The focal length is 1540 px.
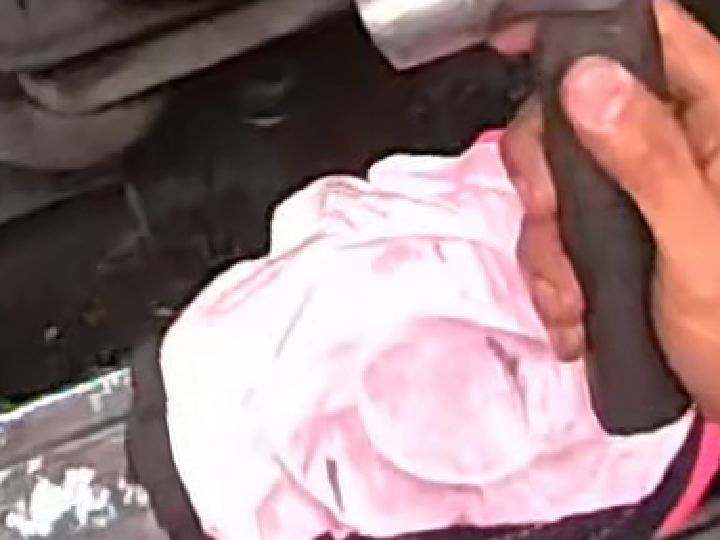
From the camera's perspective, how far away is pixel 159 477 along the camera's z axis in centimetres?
49.3

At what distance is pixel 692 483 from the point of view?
19.41 inches

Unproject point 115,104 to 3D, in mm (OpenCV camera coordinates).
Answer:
(-104, -71, 655)

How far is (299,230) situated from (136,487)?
10.5 centimetres

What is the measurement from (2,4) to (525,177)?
0.219m

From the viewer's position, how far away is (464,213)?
516 millimetres

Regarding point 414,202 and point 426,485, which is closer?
point 426,485

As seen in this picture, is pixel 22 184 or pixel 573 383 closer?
pixel 573 383

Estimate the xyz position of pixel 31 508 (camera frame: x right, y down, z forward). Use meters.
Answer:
(-0.106, 0.077, 0.494)

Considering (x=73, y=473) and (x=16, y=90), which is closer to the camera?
(x=73, y=473)

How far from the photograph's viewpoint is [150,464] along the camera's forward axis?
1.625 feet

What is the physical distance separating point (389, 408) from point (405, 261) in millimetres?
49

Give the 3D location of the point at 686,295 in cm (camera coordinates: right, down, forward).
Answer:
(8.9, 0.7, 41.9)

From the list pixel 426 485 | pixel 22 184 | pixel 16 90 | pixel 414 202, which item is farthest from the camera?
pixel 22 184

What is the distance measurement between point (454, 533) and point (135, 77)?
0.268 meters

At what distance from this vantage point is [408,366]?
0.491m

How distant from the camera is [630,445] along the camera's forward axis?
0.488 meters

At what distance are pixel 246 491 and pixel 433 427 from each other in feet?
0.204

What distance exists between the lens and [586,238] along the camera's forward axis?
1.461 ft

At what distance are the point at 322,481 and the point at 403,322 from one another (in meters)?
0.059

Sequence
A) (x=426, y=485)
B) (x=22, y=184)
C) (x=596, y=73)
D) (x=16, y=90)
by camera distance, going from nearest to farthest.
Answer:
(x=596, y=73) < (x=426, y=485) < (x=16, y=90) < (x=22, y=184)

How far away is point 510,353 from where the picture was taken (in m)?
0.494

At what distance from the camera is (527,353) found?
1.618 feet
